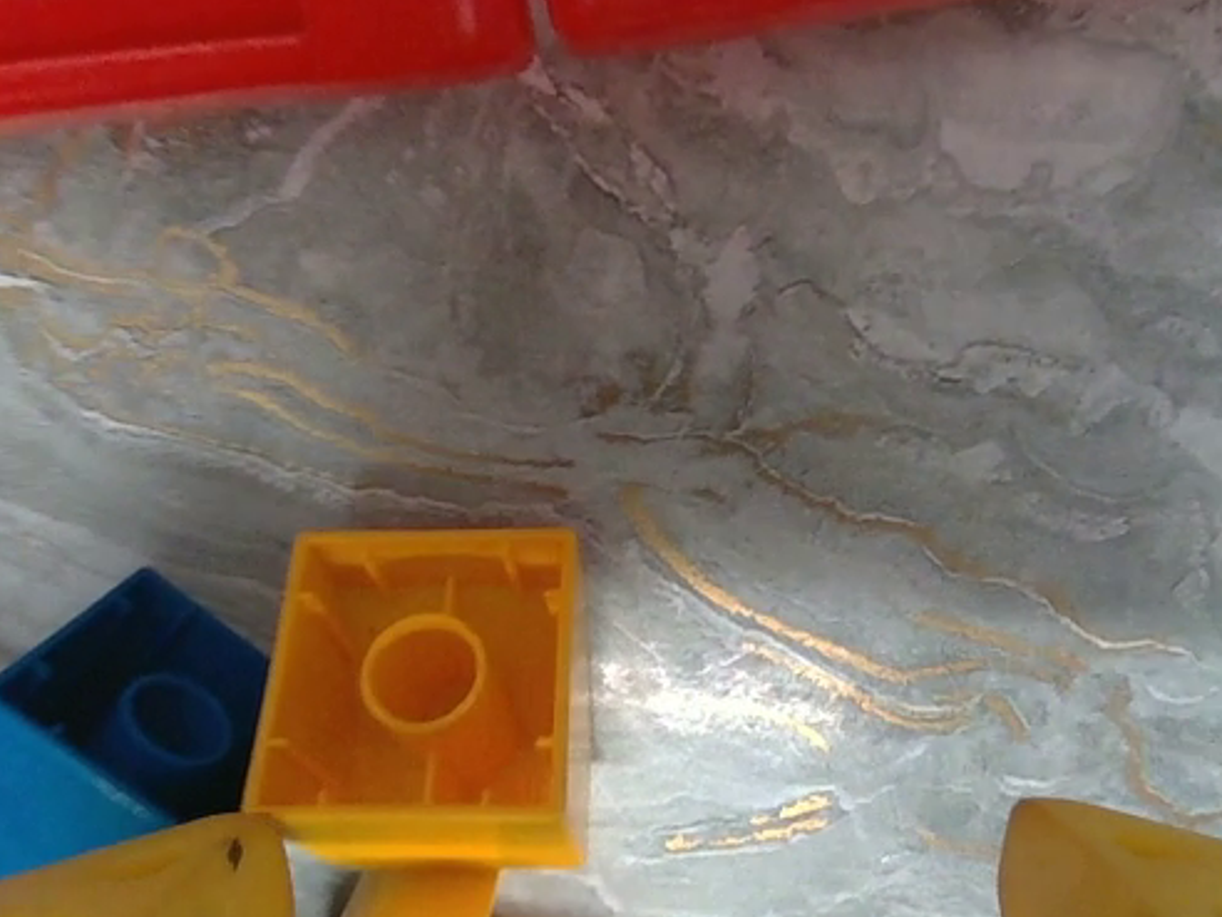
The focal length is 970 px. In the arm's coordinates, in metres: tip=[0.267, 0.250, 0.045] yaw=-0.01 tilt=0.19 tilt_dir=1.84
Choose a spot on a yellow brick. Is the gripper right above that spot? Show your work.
Yellow brick: pixel (423, 692)
Spot straight below the gripper: (658, 704)
Offset right in the image ≈ -0.025 m
Offset up in the image ≈ 0.010 m
Image right, in the arm's axes = (cos(yaw), sin(yaw)) = (cos(-0.01), sin(-0.01)) = (1.000, -0.010)
Image up, in the arm's axes = (-sin(yaw), cos(yaw)) = (0.010, 1.000)
Move = offset right * image right + offset up * image up = -0.025 * (1.000, -0.010) + 0.010 * (0.010, 1.000) = (-0.025, 0.010) m
Goal = tip + move = (0.267, 0.250) + (-0.025, 0.010) = (0.242, 0.260) m
Distance to move = sqrt((-0.025)^2 + 0.010^2) = 0.027 m
Lined up (within 0.02 m)? 0.027 >= 0.02, so no
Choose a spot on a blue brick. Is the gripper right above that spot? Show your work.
Blue brick: pixel (88, 749)
Spot straight below the gripper: (658, 704)
Offset right in the image ≈ -0.056 m
Offset up in the image ≈ 0.009 m (as if seen from straight overhead; perspective puts the point's pixel below the landing spot)
Image right, in the arm's axes = (cos(yaw), sin(yaw)) = (cos(-0.01), sin(-0.01)) = (1.000, -0.010)
Image up, in the arm's axes = (-sin(yaw), cos(yaw)) = (0.010, 1.000)
Move = offset right * image right + offset up * image up = -0.056 * (1.000, -0.010) + 0.009 * (0.010, 1.000) = (-0.056, 0.010) m
Goal = tip + move = (0.267, 0.250) + (-0.056, 0.010) = (0.211, 0.260) m
Distance to move = sqrt((-0.056)^2 + 0.010^2) = 0.057 m
Lined up (within 0.02 m)? 0.057 >= 0.02, so no
